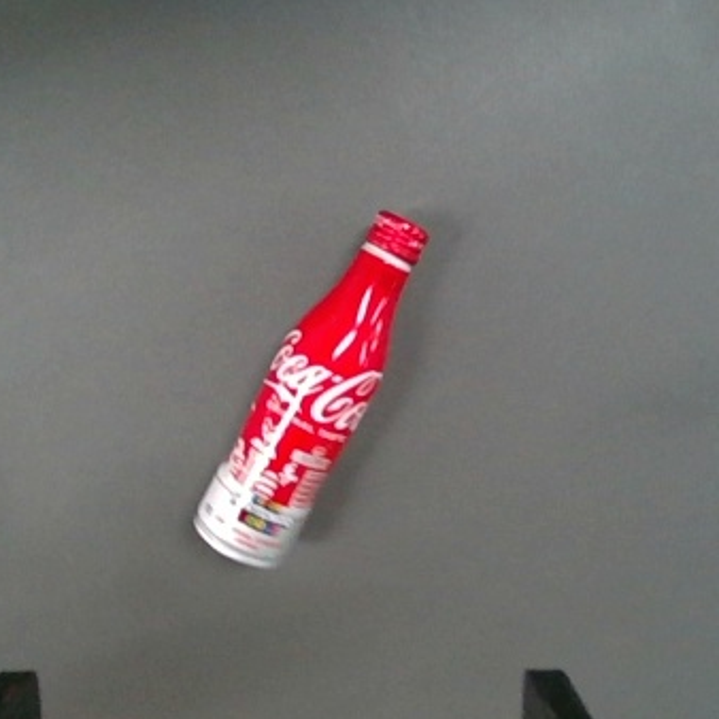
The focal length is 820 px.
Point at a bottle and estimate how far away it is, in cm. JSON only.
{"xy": [322, 381], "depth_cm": 38.9}
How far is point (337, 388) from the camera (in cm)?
39.1
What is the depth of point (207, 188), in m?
0.42
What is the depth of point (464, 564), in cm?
45.9
